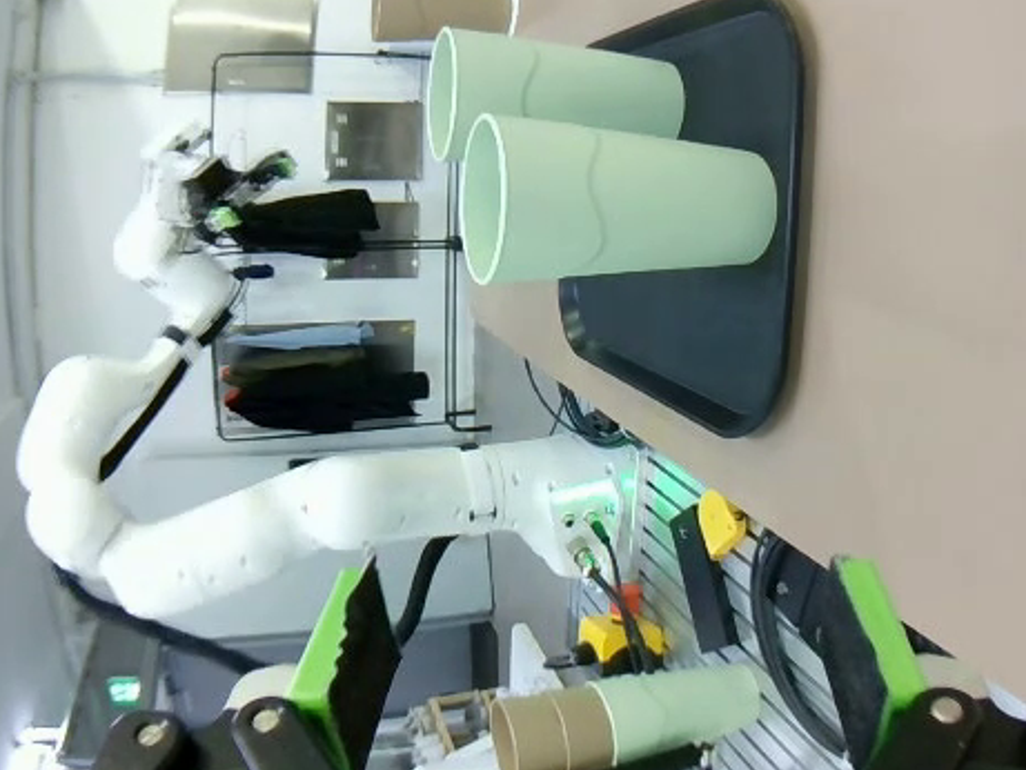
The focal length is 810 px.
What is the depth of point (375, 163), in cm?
395.7
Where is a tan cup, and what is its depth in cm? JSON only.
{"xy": [415, 7], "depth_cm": 83.1}
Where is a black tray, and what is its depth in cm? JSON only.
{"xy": [697, 337], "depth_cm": 52.0}
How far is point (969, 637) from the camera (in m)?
0.310
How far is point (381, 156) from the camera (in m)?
3.965
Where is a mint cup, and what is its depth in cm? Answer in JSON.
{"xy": [484, 74], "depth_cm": 45.2}
